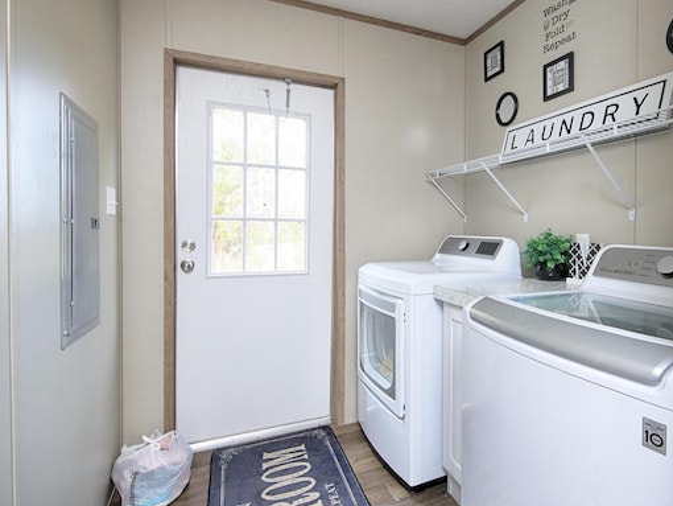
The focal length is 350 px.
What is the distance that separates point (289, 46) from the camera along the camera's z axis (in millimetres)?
2030

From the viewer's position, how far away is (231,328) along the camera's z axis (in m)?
1.92

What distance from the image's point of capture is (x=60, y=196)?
103cm

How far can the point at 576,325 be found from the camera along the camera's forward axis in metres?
0.77

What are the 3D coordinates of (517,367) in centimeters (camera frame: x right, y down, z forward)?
(43, 27, 82)

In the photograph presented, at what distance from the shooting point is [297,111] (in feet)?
6.85

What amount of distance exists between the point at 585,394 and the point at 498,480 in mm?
379

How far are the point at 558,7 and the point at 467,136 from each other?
760 mm

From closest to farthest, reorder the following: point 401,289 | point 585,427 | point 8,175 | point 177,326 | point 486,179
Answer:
point 585,427 → point 8,175 → point 401,289 → point 177,326 → point 486,179

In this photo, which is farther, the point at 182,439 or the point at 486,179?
the point at 486,179

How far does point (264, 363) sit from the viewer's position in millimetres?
1980

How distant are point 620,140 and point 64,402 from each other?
7.46 feet

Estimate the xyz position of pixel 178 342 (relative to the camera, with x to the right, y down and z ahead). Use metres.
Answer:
(-0.85, 0.49, 1.82)

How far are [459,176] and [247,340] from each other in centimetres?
173

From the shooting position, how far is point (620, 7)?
1.54 metres

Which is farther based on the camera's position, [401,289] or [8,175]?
[401,289]

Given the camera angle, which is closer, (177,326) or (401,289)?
(401,289)

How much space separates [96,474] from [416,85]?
262cm

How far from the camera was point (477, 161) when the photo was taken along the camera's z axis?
1.86 meters

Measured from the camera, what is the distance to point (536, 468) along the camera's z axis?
75 cm

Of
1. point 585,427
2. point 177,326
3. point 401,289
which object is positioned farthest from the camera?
point 177,326

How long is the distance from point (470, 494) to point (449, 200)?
70.0 inches

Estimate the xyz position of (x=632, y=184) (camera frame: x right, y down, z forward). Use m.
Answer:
(1.20, -0.27, 1.47)
